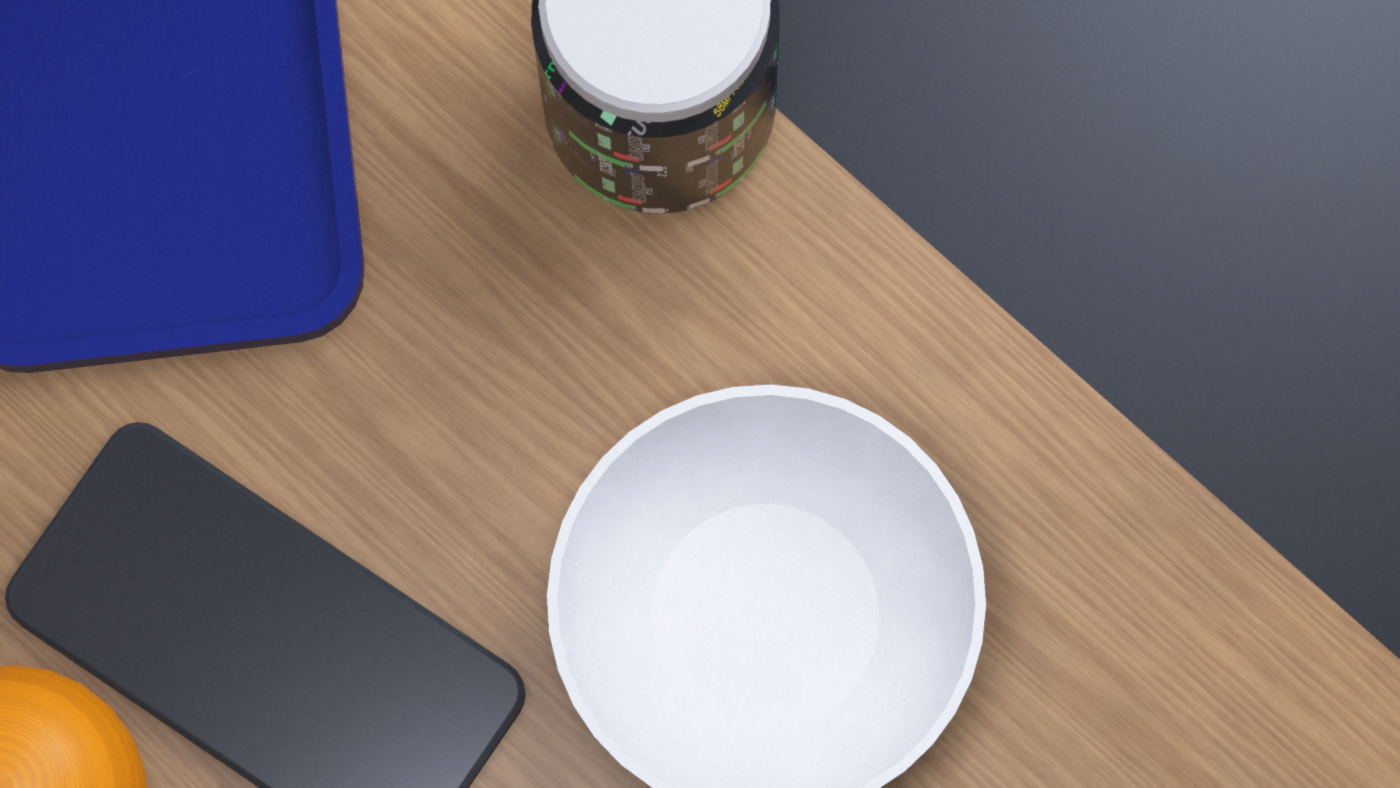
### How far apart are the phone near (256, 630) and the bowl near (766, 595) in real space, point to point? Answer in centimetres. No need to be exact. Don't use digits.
Fifteen centimetres

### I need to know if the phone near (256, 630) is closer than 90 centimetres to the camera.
No

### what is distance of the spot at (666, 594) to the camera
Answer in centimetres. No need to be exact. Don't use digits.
One hundred forty-seven centimetres

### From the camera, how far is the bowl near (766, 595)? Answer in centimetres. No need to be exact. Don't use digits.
One hundred forty-seven centimetres

